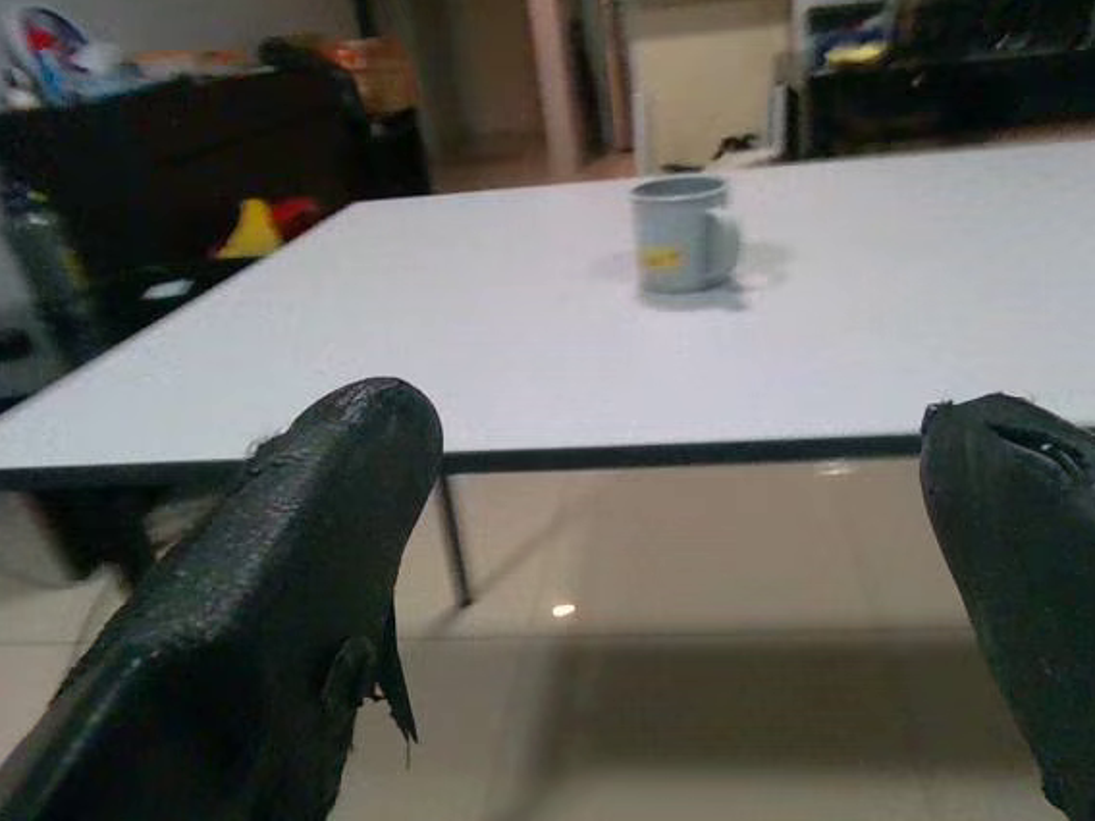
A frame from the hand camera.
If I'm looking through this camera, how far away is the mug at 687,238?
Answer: Close to 59.3 cm.
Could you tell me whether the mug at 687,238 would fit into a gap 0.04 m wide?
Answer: no
